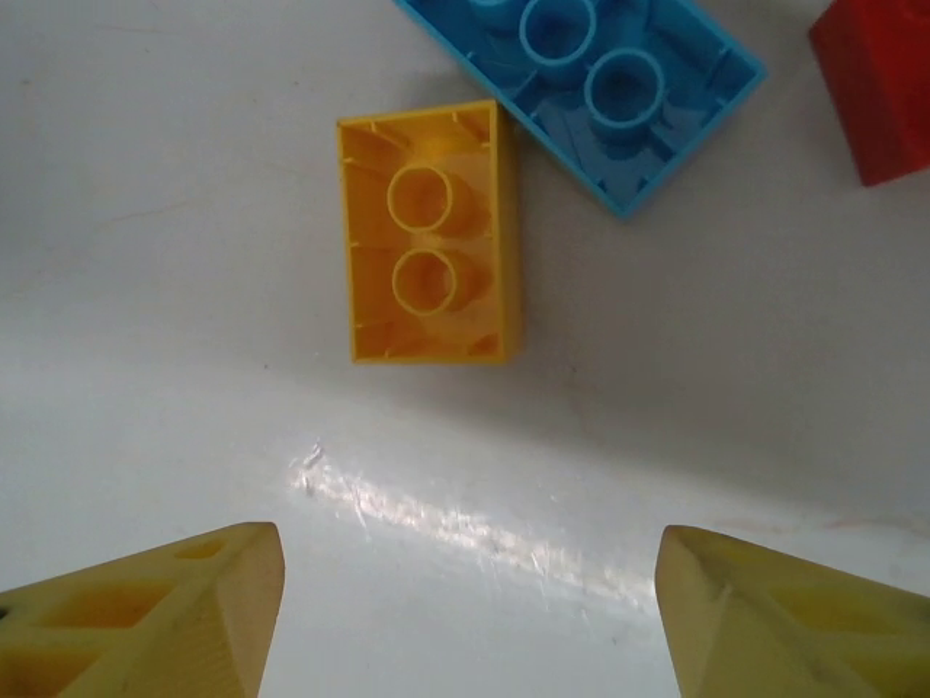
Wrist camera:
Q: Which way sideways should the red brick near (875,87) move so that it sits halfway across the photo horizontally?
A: left
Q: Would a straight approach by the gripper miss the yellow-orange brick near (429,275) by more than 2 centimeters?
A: yes
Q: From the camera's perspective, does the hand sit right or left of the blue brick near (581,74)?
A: left
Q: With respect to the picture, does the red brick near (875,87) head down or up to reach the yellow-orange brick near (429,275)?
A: down
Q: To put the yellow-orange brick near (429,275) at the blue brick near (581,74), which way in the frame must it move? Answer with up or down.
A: up
